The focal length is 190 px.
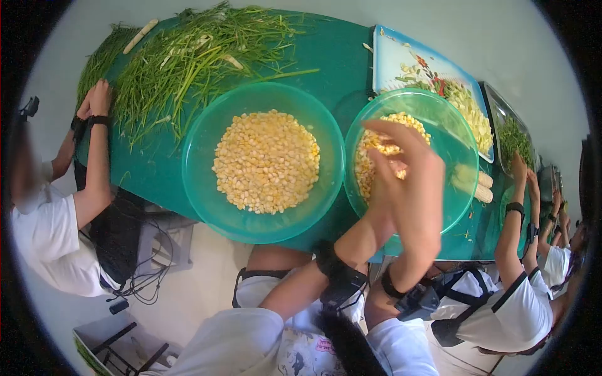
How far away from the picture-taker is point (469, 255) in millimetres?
329

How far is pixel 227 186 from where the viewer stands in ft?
0.994

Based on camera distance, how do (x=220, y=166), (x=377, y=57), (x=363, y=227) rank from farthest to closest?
1. (x=377, y=57)
2. (x=220, y=166)
3. (x=363, y=227)

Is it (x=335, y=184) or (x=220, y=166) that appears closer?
(x=335, y=184)

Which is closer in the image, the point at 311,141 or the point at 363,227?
the point at 363,227

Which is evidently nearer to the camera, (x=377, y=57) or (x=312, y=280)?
(x=312, y=280)

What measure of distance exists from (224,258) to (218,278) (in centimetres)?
12.2

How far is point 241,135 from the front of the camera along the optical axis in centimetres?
30.4

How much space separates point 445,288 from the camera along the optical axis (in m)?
0.435

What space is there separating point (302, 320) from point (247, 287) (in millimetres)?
155

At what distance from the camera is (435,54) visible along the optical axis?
0.397 meters

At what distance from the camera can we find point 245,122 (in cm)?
31.0

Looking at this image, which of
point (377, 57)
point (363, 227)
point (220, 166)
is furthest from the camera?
point (377, 57)

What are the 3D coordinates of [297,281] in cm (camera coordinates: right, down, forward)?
(-0.7, 14.8, 26.5)

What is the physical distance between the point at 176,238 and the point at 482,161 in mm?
1455

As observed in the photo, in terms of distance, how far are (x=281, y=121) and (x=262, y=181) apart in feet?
0.344

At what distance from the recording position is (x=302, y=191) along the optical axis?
30.8 cm

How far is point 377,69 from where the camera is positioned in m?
0.352

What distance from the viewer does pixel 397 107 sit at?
0.345m

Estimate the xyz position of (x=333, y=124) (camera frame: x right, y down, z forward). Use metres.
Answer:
(0.045, -0.086, 0.267)

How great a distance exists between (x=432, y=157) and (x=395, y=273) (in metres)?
0.142

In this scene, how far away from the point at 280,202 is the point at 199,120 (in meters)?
0.184

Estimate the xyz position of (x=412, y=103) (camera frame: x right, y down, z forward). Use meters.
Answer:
(0.249, -0.180, 0.354)
